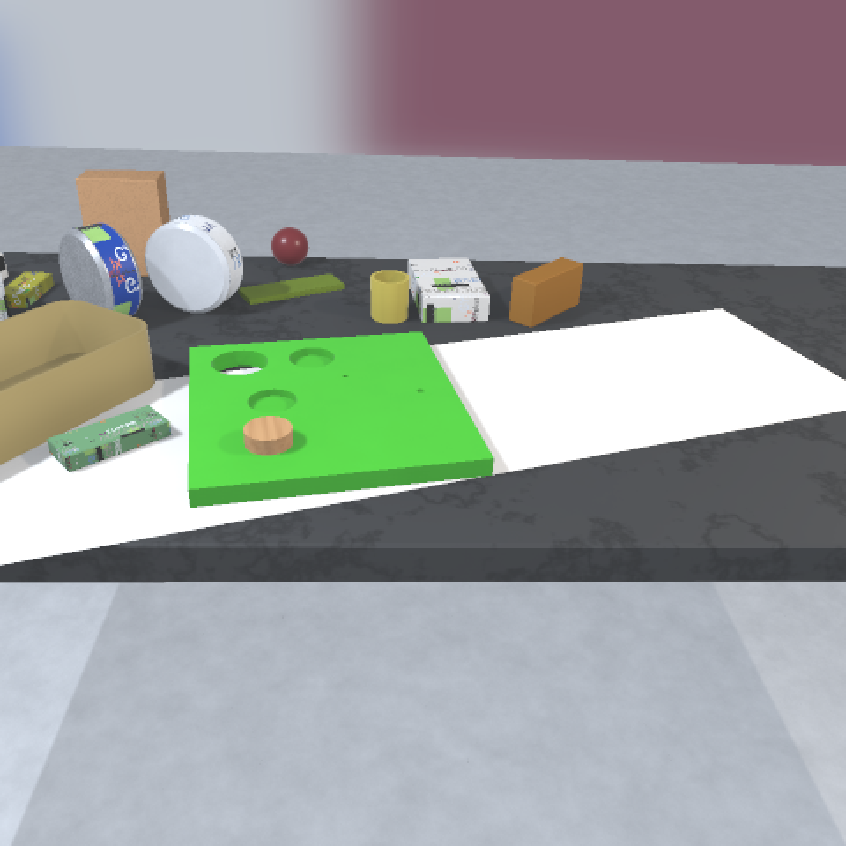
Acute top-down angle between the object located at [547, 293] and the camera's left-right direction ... 49°
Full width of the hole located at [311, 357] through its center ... 37 mm
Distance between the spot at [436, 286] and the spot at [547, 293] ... 104 mm
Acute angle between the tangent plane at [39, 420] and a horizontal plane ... 90°
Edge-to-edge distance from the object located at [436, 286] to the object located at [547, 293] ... 20 mm
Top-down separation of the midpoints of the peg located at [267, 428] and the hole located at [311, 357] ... 133 mm
